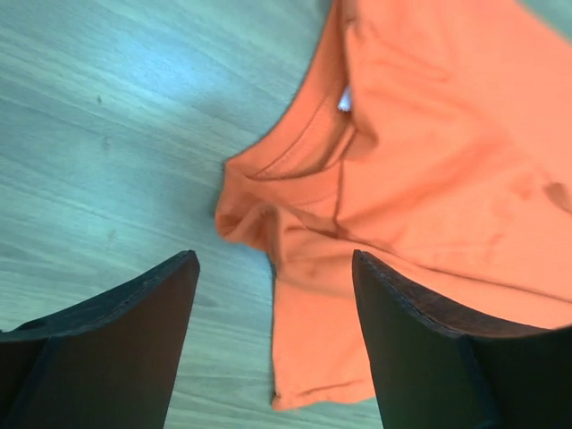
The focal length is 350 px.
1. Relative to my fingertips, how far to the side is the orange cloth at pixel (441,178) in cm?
right 12.5
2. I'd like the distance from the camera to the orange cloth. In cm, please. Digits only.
27.0
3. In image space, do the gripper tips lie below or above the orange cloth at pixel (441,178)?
below
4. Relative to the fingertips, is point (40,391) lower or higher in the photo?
lower
